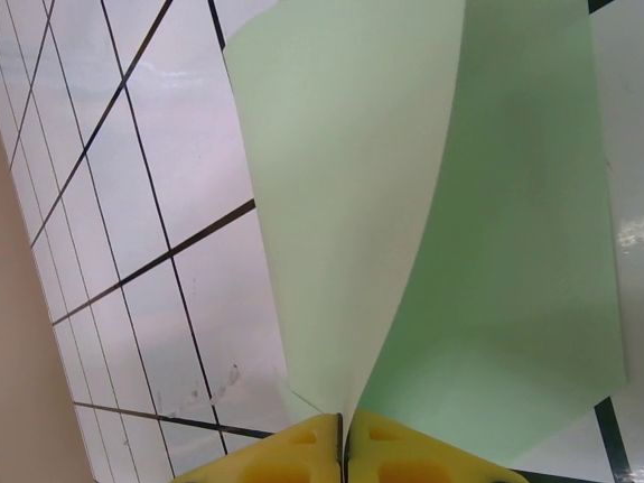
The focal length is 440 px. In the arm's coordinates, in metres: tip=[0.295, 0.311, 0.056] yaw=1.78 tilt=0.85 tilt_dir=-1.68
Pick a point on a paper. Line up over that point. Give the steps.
Paper: at (357, 203)
Where the gripper would land: (456, 374)
Error right in the picture ≈ -0.035 m
Error up in the picture ≈ 0.045 m
Picture right, in the arm's axes = (cos(yaw), sin(yaw)) = (cos(1.78), sin(1.78)) = (-0.208, 0.978)
Picture up, in the arm's axes = (-sin(yaw), cos(yaw)) = (-0.978, -0.208)
Move = error right × picture right + error up × picture up = -0.035 × (-0.208, 0.978) + 0.045 × (-0.978, -0.208) = (-0.037, -0.044) m
Goal = tip + move = (0.295, 0.311) + (-0.037, -0.044) = (0.258, 0.267) m
Length of the move = √((-0.037)² + (-0.044)²) = 0.057 m
Lined up already (within 0.02 m)? 0.057 ≥ 0.02, so no
